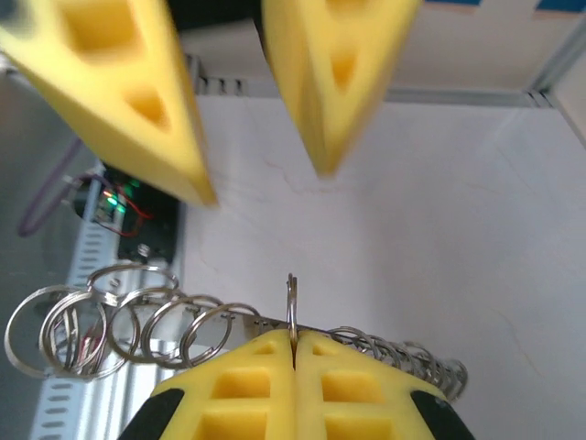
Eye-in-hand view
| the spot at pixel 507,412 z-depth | 15.8 inches |
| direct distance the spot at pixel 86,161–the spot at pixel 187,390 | 21.0 inches |
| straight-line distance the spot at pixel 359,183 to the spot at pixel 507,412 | 13.4 inches |
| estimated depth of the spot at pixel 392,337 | 16.9 inches |
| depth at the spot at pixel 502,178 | 23.3 inches |
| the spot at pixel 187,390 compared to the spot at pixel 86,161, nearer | the spot at pixel 187,390 |
